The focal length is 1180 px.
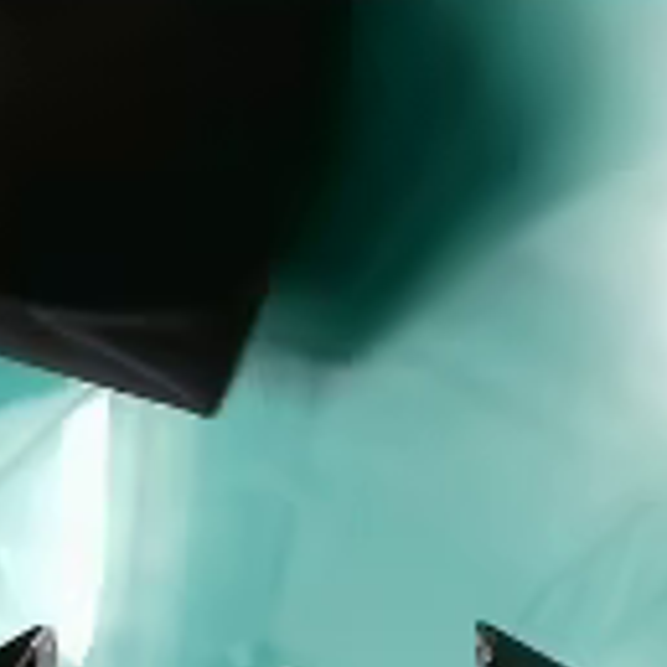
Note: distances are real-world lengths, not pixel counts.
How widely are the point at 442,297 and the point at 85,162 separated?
0.072 meters

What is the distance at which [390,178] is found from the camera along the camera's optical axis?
22.8cm

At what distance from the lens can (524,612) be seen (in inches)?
9.12

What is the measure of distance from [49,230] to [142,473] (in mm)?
125

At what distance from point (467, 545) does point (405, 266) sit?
57 mm

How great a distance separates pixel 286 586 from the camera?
0.279 meters

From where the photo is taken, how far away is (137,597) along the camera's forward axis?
1.074ft

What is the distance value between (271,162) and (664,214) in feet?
0.221

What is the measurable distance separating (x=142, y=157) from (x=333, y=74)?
4.5cm

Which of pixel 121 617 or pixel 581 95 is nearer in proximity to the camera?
pixel 581 95

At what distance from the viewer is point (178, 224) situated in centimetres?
20.9

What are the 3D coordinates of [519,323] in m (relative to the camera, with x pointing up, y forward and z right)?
(0.002, 0.217, 0.033)

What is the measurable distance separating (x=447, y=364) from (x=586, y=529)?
4.0cm

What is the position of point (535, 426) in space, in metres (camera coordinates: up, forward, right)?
(-0.017, 0.220, 0.036)

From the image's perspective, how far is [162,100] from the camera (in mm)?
196

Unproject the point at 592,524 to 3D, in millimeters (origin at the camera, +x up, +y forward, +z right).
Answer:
(-34, 217, 46)

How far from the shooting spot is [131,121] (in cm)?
19.5

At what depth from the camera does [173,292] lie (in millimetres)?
215

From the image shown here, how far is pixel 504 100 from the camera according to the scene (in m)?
0.208

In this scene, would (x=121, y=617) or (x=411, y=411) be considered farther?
(x=121, y=617)

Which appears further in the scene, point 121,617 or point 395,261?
point 121,617
